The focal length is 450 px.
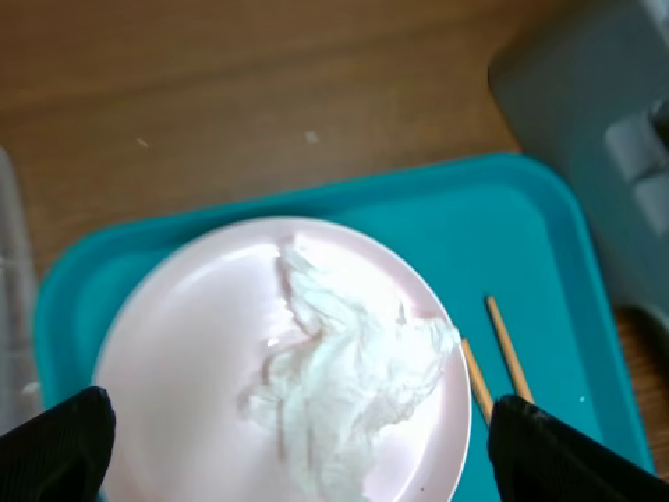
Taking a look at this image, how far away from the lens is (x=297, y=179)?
0.259 meters

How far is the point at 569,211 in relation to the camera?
10.69 inches

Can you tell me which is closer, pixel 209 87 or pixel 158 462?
pixel 158 462

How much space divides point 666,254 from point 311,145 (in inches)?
7.65

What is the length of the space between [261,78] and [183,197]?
84mm

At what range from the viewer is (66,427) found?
2.89 inches

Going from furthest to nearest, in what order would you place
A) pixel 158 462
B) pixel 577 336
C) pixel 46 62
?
pixel 577 336
pixel 46 62
pixel 158 462

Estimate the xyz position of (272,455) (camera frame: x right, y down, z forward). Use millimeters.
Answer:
(-32, 105, 230)

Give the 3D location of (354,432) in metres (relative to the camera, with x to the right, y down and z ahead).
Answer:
(0.010, 0.096, 0.240)

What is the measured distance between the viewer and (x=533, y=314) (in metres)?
0.275

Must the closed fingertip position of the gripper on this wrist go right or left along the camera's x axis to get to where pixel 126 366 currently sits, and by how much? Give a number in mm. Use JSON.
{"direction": "left", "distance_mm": 94}

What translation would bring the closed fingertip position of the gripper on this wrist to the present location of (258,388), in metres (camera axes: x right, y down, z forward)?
(-0.032, 0.037, 0.138)

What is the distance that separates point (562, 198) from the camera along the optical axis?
272 mm

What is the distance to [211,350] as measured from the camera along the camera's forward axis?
0.229 m

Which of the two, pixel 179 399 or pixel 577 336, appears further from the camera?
pixel 577 336

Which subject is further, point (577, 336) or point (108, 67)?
point (577, 336)

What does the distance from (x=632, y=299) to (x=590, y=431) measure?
0.081 meters

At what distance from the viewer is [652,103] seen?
0.214 metres

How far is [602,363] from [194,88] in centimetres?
28.4

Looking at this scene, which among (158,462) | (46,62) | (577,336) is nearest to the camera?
(158,462)

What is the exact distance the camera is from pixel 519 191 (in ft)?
0.924

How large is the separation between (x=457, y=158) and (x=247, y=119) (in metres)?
0.128

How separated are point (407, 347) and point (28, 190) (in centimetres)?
22.0

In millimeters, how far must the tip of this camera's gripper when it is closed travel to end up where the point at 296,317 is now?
146

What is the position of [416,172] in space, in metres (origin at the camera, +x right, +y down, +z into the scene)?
(0.045, -0.044, 0.256)

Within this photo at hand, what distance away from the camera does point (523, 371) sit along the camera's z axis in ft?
0.881

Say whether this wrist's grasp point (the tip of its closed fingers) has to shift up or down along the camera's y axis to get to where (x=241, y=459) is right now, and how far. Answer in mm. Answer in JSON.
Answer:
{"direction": "down", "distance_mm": 72}
